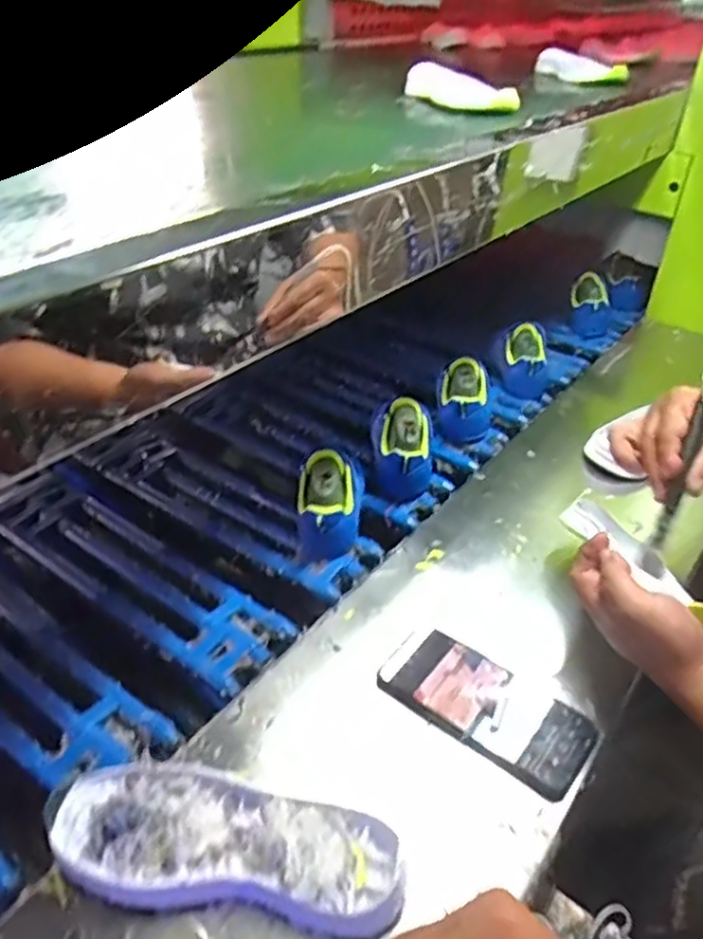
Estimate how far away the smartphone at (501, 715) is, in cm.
53.5
